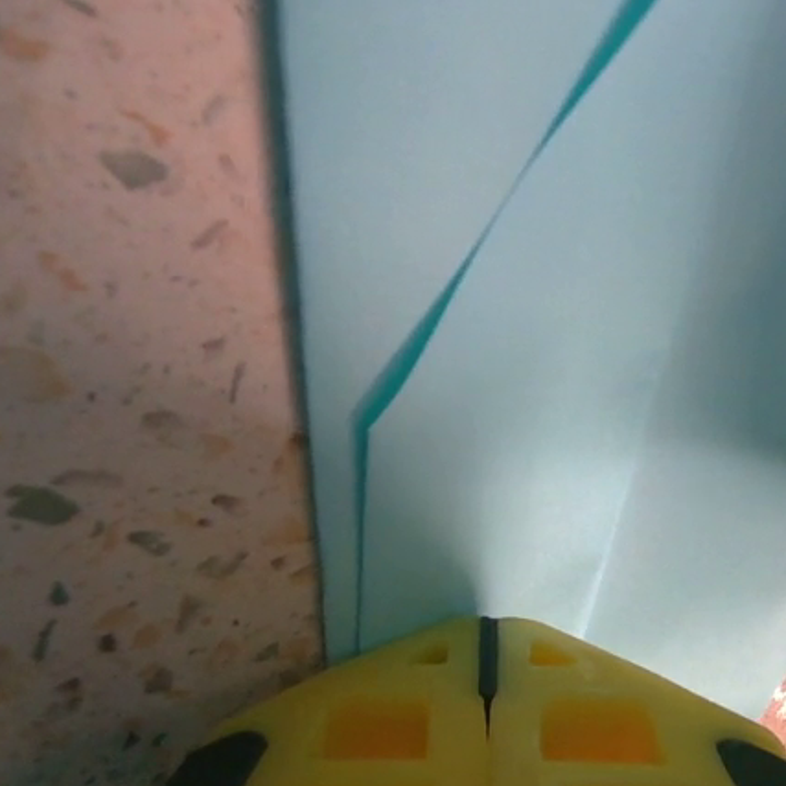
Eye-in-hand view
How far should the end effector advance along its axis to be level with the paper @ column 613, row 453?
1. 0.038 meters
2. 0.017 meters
2
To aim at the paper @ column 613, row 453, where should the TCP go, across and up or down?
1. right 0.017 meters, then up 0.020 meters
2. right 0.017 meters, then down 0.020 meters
1
